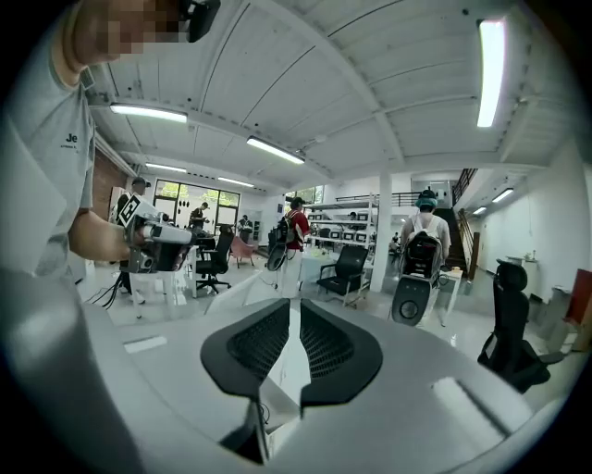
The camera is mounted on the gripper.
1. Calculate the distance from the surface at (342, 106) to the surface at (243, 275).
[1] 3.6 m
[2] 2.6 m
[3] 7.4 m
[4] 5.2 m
[1] 3.6 m
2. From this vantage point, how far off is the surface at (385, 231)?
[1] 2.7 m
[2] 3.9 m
[1] 2.7 m
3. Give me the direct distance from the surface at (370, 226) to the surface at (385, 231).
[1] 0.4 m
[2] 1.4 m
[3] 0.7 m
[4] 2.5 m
[1] 0.4 m
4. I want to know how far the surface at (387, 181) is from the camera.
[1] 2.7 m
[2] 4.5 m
[1] 2.7 m
